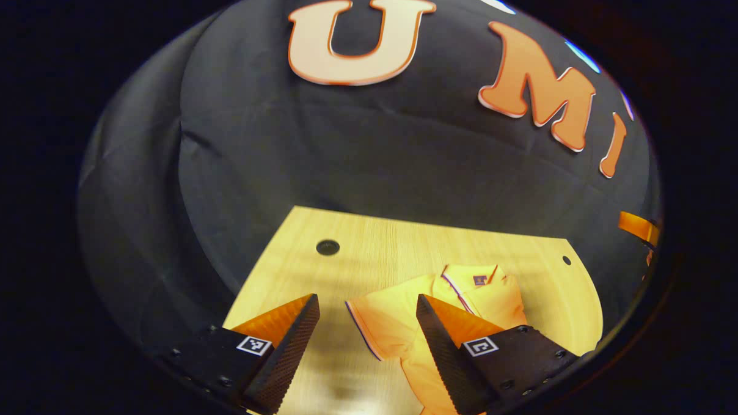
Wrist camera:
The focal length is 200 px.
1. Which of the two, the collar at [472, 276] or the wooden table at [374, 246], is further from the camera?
The wooden table
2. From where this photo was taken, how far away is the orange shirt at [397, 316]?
29.0 cm
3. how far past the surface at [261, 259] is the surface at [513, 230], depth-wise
11.9 cm
